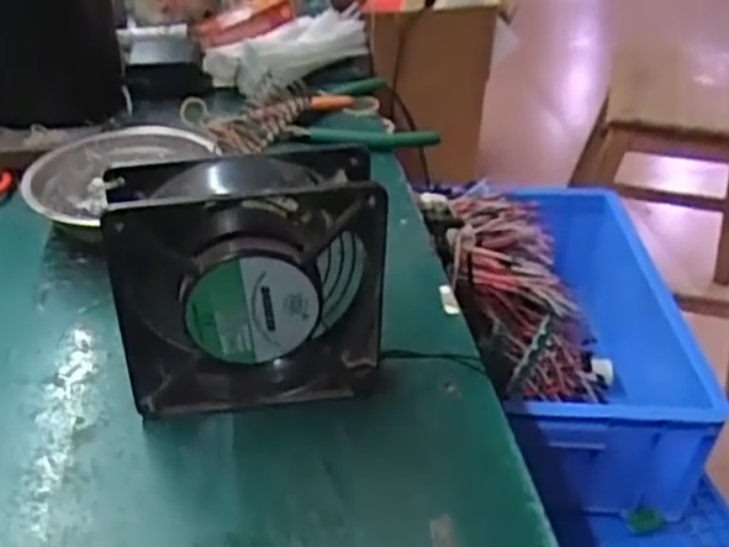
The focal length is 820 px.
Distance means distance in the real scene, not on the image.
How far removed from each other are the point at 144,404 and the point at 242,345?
59 mm

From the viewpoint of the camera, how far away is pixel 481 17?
2.034 meters

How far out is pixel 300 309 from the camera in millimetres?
369

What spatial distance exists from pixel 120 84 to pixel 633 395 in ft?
2.571

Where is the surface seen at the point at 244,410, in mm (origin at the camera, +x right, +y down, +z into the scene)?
(-59, 67, 398)

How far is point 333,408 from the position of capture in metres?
0.402

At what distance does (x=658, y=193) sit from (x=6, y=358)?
1.907 meters

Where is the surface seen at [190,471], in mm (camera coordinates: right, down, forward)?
(-79, 90, 366)

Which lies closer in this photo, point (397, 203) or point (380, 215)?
point (380, 215)

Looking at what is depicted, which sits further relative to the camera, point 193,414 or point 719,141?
point 719,141

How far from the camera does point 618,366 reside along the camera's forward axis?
114.6 centimetres

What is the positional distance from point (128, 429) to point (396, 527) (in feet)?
0.451

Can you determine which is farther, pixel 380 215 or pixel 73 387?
pixel 73 387

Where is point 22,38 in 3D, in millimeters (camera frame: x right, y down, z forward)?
(-290, -199, 679)

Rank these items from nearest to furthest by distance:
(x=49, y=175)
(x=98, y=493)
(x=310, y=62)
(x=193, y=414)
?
(x=98, y=493)
(x=193, y=414)
(x=49, y=175)
(x=310, y=62)

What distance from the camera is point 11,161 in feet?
1.937

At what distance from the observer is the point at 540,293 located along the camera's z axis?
1112 millimetres

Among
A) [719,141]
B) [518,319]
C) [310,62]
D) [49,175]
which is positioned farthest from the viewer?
[719,141]

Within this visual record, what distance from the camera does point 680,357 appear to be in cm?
114.3

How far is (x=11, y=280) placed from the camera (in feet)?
1.615

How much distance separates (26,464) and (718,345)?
163.6 cm

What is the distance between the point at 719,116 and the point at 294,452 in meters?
1.198

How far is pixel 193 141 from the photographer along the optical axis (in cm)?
57.4
